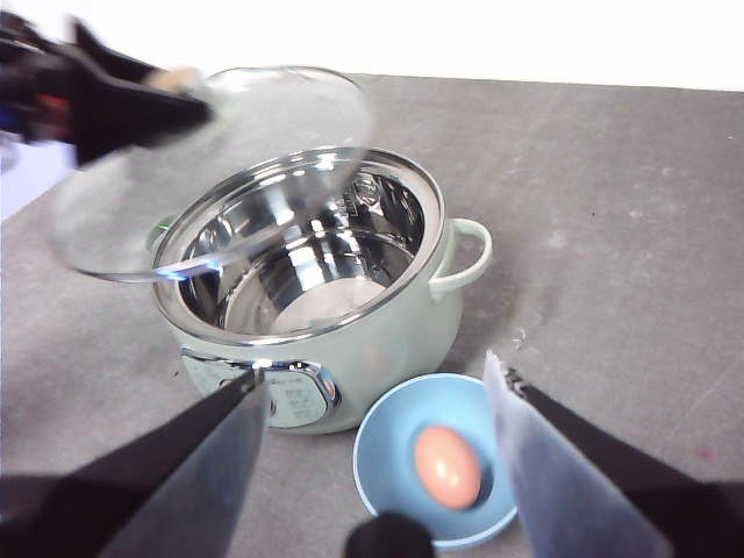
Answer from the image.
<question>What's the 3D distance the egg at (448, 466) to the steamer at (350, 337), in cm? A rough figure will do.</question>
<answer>It's about 11 centimetres.</answer>
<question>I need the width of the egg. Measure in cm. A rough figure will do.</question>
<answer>Approximately 4 centimetres.</answer>
